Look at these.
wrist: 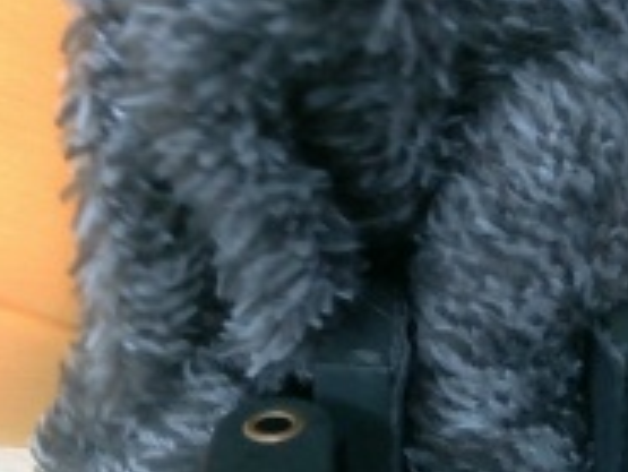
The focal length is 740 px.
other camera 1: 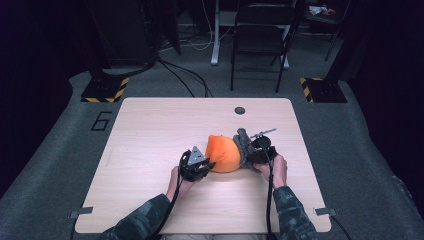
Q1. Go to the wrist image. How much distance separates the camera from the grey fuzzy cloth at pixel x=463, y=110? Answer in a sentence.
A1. That's 7.8 centimetres.

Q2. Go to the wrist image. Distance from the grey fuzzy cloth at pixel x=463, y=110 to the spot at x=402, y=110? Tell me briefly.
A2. Close to 0.7 centimetres.

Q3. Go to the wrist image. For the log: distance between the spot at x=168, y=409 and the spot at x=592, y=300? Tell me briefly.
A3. Roughly 5.1 centimetres.

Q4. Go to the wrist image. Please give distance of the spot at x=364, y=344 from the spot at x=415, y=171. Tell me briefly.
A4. Close to 2.0 centimetres.

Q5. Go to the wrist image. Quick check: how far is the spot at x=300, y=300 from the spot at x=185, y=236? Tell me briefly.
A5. ~1.5 centimetres

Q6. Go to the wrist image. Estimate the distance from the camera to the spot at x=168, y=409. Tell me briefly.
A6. Around 9.0 centimetres.

